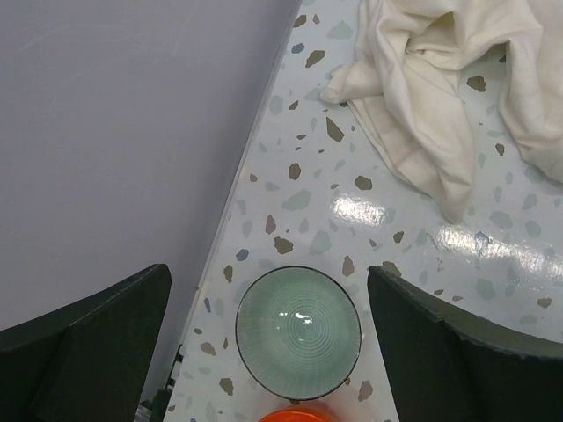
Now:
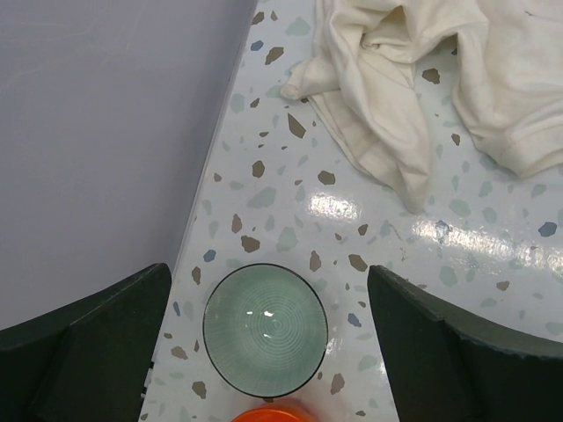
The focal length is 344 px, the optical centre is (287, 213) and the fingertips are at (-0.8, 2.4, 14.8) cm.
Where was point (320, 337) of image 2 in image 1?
[351, 342]
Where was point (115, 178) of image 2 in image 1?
[155, 175]
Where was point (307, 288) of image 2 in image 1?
[340, 293]
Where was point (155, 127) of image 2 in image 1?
[195, 126]
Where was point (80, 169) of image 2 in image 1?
[124, 165]
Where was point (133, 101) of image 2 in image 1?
[176, 101]
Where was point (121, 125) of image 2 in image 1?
[164, 124]
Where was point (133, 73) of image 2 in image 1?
[179, 74]
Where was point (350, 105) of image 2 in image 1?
[392, 111]
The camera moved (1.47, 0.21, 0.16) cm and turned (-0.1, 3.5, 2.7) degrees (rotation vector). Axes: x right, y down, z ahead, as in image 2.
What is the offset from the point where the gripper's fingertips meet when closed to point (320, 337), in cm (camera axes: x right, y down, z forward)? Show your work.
In image 1: (351, 342)
Lens distortion: small, but there's too little parallax to triangulate reliably
Estimated depth ≈ 29.8 cm
Right of the camera = (x - centre x) × depth / focal length = (320 - 287) × 29.8 / 344 = 2.9 cm
Down from the camera = (y - centre y) × depth / focal length = (337 - 213) × 29.8 / 344 = 10.7 cm
From the fingertips = (right, down, depth) - fingertips = (2.9, 10.7, 29.8) - (-0.8, 2.4, 14.8) = (3.7, 8.3, 15.0) cm
Between the fingers? no
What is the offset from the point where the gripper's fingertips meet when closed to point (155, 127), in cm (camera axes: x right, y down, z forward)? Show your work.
In image 1: (195, 126)
Lens distortion: small, but there's too little parallax to triangulate reliably
Estimated depth ≈ 34.5 cm
Right of the camera ≈ -13.3 cm
Down from the camera ≈ -8.8 cm
From the fingertips = (right, down, depth) - fingertips = (-13.3, -8.8, 34.5) - (-0.8, 2.4, 14.8) = (-12.5, -11.2, 19.7) cm
Between the fingers? no
